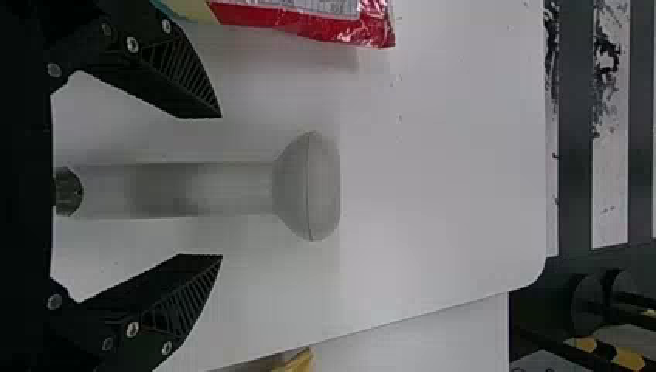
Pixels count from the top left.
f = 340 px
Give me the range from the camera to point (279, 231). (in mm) about 250 mm
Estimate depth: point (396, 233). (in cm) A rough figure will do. about 30 cm
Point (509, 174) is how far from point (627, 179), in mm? about 2293 mm
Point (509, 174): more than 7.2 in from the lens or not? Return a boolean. true
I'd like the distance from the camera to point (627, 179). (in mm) about 2019 mm
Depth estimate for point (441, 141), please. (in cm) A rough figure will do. about 32 cm
